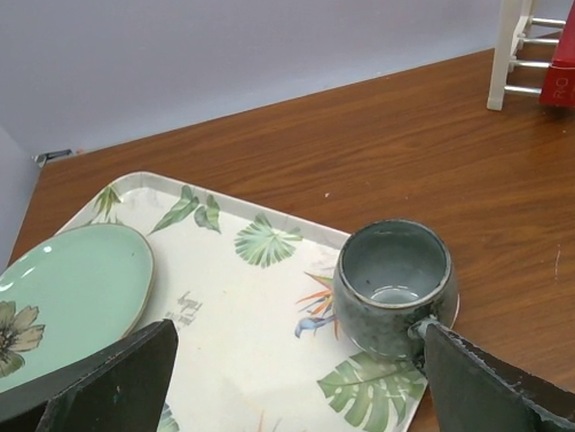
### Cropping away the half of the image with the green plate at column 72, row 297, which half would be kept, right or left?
right

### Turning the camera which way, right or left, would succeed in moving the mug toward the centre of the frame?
right

